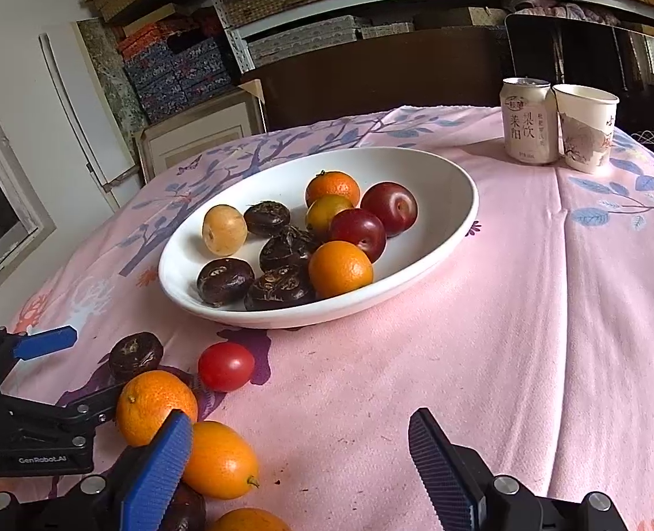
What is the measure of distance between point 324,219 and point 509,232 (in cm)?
14.0

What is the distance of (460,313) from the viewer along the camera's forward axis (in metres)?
0.196

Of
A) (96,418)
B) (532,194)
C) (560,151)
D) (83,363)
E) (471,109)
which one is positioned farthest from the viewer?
(471,109)

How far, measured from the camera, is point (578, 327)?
160mm

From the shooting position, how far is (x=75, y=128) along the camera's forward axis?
1.136 meters

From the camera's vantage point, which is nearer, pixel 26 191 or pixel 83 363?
pixel 83 363

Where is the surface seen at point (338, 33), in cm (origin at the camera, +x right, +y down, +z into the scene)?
(5.4, -81.9, 104.9)

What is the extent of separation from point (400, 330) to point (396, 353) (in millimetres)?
17

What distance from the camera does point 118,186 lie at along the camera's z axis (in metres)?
1.383

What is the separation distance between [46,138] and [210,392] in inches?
57.57

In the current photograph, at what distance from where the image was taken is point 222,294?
8.94 inches

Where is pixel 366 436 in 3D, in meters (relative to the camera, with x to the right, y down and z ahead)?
(0.019, 0.078, 0.149)

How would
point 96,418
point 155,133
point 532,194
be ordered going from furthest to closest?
point 155,133
point 532,194
point 96,418

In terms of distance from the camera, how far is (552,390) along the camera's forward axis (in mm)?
137

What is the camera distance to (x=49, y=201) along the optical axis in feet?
3.528

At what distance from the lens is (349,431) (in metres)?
0.154

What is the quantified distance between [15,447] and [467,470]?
0.194 metres

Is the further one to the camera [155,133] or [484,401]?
[155,133]

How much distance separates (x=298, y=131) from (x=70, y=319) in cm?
47.8

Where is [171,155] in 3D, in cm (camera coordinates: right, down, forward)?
(-64.5, -48.9, 136.4)

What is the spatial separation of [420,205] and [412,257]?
75mm

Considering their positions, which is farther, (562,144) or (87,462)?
(562,144)

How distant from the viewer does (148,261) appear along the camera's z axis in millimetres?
367
